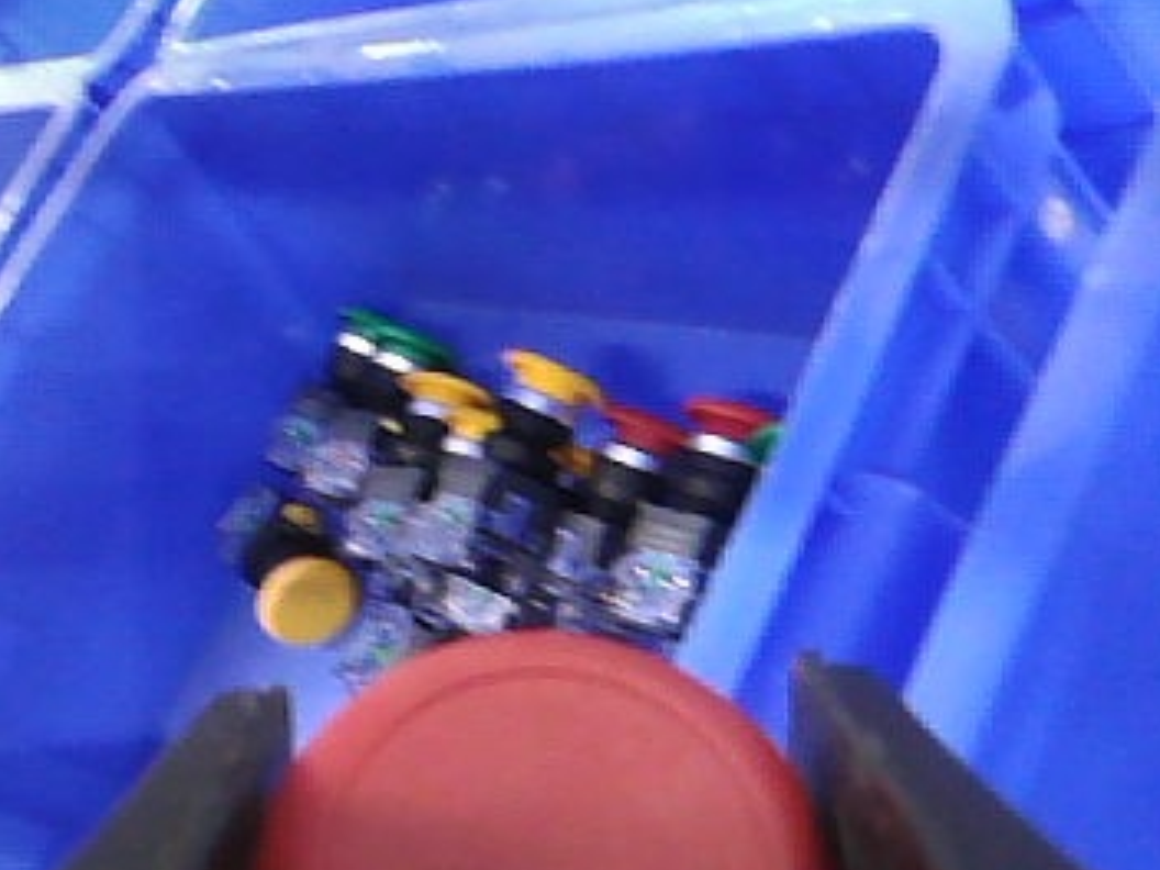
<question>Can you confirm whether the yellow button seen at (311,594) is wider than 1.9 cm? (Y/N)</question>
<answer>Y</answer>
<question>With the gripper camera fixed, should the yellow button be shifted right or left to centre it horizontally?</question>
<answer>Right</answer>
